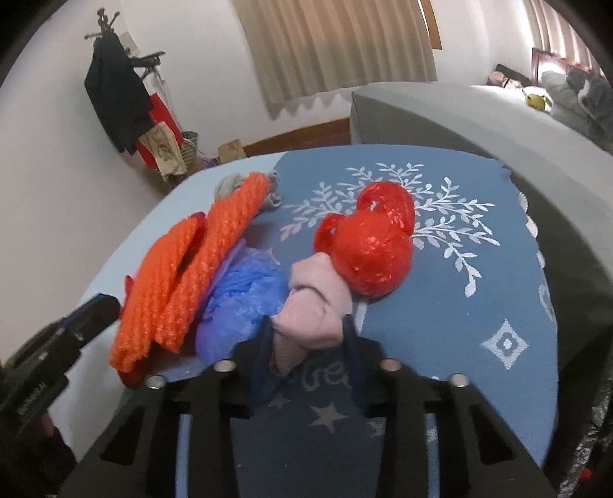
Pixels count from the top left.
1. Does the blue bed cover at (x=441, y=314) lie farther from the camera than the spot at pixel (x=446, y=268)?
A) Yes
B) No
B
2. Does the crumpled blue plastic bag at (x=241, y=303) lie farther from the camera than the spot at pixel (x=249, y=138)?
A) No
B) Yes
A
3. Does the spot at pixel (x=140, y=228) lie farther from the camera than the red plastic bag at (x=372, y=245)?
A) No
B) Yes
B
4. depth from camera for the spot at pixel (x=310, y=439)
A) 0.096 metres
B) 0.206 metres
A
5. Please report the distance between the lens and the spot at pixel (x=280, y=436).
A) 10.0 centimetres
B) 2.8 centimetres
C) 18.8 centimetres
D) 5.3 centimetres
A
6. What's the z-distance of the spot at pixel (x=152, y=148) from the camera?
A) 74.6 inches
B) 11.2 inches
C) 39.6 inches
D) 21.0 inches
C
